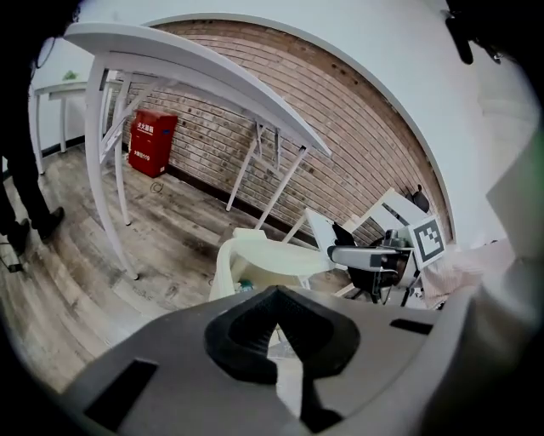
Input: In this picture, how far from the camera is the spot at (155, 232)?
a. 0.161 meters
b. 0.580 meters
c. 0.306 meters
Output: b.
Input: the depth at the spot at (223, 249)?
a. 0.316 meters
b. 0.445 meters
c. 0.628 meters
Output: a.
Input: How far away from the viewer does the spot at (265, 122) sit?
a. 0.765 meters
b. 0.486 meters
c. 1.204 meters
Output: b.
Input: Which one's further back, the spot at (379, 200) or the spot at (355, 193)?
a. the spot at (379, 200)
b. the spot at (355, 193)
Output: b.
